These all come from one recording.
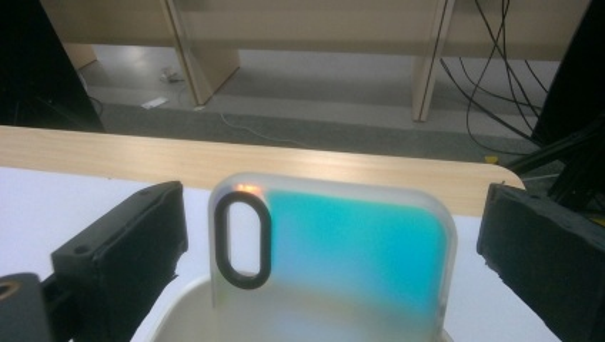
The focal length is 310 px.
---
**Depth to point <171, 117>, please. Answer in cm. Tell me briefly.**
It's 166 centimeters away.

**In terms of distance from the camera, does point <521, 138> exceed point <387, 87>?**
no

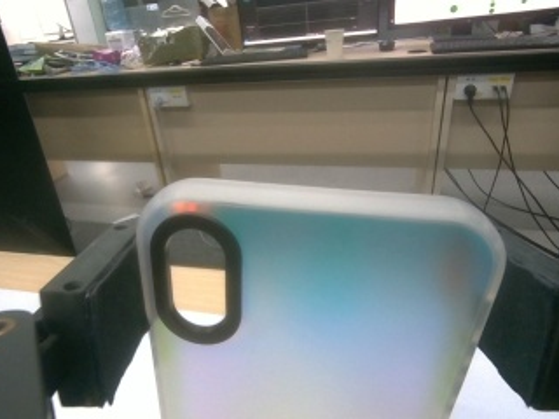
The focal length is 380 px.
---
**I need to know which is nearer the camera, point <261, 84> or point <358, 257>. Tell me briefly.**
The closer one is point <358, 257>.

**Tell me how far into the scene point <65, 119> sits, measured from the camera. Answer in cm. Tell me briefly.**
Looks like 173 centimeters.

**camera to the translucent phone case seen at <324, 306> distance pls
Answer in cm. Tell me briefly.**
Maybe 8 centimeters.

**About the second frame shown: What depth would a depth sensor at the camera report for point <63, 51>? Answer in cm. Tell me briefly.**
176 centimeters.

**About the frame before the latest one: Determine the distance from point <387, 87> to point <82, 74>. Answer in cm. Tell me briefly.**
They're about 207 centimeters apart.

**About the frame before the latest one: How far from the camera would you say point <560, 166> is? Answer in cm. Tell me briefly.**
It's 131 centimeters away.

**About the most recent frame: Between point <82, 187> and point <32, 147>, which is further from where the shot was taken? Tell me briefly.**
My answer is point <82, 187>.

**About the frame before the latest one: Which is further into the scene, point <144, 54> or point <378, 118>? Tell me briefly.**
point <144, 54>

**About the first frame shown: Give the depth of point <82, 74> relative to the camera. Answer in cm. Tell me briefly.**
Point <82, 74> sits about 215 centimeters away.

